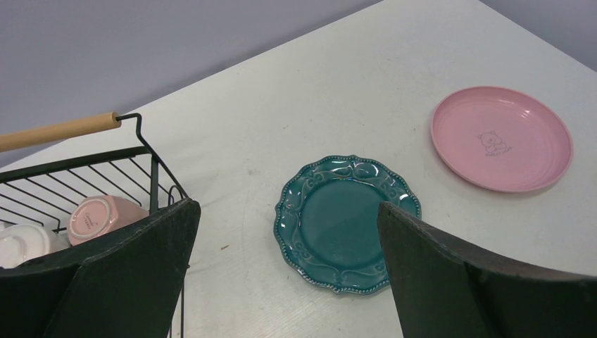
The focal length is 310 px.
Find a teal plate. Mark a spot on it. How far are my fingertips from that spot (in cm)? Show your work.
Where the fingertips would meet: at (286, 207), depth ≈ 14.9 cm
Teal plate: at (345, 222), depth ≈ 43.9 cm
Forward = object depth - fingertip depth = 43.9 - 14.9 = 29.0 cm
Right of the fingertips ≈ 7.5 cm
Down from the fingertips ≈ 5.4 cm
Total distance = √(forward² + right² + down²) = √(29.0² + 7.5² + 5.4²) = 30.4 cm
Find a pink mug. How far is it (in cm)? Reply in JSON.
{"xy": [106, 215], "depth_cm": 33.8}
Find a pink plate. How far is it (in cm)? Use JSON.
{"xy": [502, 138], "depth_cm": 48.3}
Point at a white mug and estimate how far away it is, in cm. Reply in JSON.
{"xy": [22, 243], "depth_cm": 39.8}
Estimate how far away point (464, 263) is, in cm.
7.3
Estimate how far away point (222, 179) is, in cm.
50.3
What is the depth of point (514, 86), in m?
0.538
